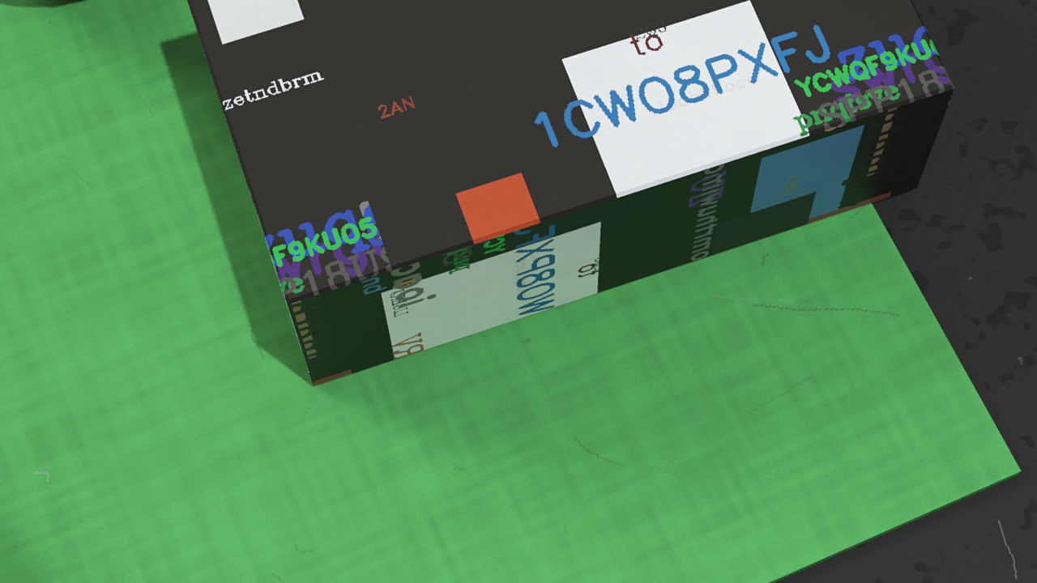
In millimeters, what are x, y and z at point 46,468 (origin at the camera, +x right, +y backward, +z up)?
(-118, -517, -44)

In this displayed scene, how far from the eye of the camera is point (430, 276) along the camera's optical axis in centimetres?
48.5

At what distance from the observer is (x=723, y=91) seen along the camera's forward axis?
1.607ft

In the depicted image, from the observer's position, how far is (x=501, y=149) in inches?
19.09

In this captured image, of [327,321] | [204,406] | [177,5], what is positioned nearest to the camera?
[327,321]

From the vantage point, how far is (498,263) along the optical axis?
1.614 feet

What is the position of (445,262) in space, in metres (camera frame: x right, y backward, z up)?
(-0.017, -0.481, 0.007)

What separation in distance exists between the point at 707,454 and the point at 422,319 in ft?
0.259

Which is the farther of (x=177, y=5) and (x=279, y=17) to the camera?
(x=177, y=5)

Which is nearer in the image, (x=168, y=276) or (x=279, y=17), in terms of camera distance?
(x=279, y=17)

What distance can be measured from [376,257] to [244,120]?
48 millimetres

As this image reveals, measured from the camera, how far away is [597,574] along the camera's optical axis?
0.504 meters

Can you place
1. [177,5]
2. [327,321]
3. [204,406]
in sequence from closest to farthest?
[327,321], [204,406], [177,5]

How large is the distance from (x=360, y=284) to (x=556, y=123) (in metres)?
0.060

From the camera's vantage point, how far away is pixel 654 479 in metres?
0.513

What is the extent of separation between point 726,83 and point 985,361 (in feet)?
0.339

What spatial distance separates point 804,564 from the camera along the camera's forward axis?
1.655 ft

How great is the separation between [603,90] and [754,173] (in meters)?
0.042

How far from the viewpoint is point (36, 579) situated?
506 millimetres

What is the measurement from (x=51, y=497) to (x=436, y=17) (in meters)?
0.153

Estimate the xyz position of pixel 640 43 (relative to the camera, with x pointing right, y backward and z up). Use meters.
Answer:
(0.029, -0.495, 0.060)

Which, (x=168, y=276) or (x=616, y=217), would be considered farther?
(x=168, y=276)

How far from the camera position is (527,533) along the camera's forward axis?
0.509 metres
